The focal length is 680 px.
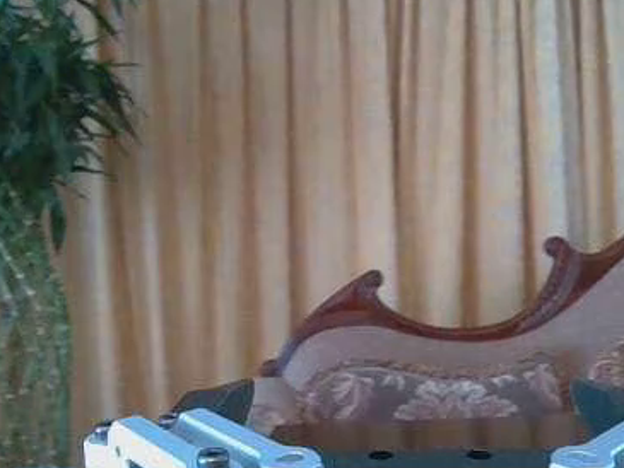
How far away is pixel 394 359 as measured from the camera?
6.095ft

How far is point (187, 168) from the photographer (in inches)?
102.06

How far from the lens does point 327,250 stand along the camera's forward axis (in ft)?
8.419

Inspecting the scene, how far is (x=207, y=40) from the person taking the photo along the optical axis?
8.436 feet

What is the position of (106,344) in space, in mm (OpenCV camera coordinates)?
(-762, 414, 2607)

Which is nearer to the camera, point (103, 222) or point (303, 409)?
point (303, 409)

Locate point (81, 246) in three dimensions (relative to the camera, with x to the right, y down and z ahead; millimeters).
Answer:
(-859, 49, 2624)

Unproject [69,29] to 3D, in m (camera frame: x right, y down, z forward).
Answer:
(-0.702, -0.596, 2.037)

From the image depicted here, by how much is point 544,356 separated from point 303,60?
4.627 ft

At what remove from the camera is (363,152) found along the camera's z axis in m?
2.524

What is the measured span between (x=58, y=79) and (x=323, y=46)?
1.023 metres

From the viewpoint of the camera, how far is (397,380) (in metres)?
1.748

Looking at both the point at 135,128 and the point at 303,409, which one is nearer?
the point at 303,409

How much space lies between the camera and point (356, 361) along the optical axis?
5.900 feet

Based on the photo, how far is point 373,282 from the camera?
2.001 metres

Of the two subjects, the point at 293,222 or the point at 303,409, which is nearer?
the point at 303,409

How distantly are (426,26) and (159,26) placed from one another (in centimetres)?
99.9

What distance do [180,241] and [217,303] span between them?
272mm

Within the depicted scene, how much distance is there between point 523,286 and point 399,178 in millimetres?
615

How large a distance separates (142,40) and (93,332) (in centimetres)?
111.2

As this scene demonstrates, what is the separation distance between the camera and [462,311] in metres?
2.504
